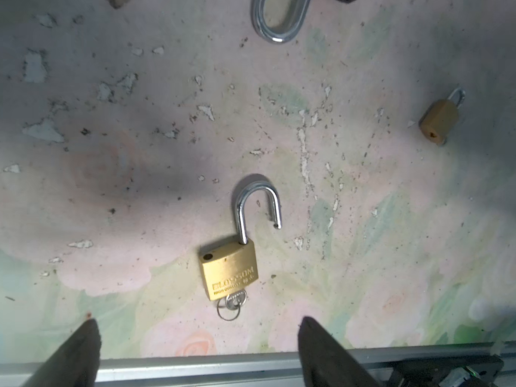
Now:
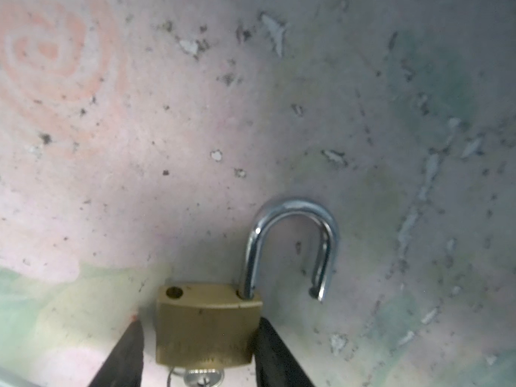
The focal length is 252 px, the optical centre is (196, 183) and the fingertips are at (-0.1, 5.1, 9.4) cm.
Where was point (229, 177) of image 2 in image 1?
[211, 185]
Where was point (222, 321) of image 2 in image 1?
[237, 259]
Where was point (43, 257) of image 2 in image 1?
[128, 276]
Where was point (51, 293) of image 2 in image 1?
[138, 295]
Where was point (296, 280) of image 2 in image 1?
[264, 220]
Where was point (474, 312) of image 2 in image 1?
[355, 192]
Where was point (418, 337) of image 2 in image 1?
[336, 218]
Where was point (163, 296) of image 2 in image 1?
[203, 261]
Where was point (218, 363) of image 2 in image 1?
[241, 285]
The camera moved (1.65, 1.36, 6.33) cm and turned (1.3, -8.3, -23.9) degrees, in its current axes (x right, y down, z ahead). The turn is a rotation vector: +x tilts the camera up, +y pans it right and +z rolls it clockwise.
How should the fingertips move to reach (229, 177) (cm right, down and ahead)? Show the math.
In image 1: (211, 185)
Lens distortion: small
Without the rotation = (211, 185) rotated by (-1.3, 8.3, 23.9) degrees = (244, 204)
Parallax in y = 204 - 177 = 27 px
Pixels from centre = 204 - 183 = 21 px
Depth = (focal length × move down - pixels from centre × move ahead) / parallax = (252 × 1.36 - 21 × 6.33) / 27 = (342.72 - 132.93) / 27 = 209.79 / 27 = 7.8 cm
Right of the camera = (x - centre x) × depth / focal length = (229 - 196) × 7.8 / 252 = 1.0 cm
Down from the camera = (y - centre y) × depth / focal length = (177 - 183) × 7.8 / 252 = -0.2 cm
From the fingertips = (right, down, depth) - fingertips = (1.0, -0.2, 7.8) - (-0.1, 5.1, 9.4) = (1.1, -5.3, -1.6) cm
Between the fingers? no
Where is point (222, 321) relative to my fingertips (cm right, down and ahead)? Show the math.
In image 1: (237, 259)
Lens distortion: small
Without the rotation = (237, 259) rotated by (-1.3, 8.3, 23.9) degrees = (238, 285)
Parallax in y = 285 - 321 = -36 px
Pixels from centre = 285 - 183 = 102 px
Depth = (focal length × move down - pixels from centre × move ahead) / parallax = (252 × 1.36 - 102 × 6.33) / (-36) = (342.72 - 645.66) / (-36) = -302.94 / (-36) = 8.4 cm
Right of the camera ≈ 0.9 cm
Down from the camera ≈ 4.3 cm
From the fingertips = (right, down, depth) - fingertips = (0.9, 4.3, 8.4) - (-0.1, 5.1, 9.4) = (1.0, -0.8, -1.0) cm
Between the fingers? maybe
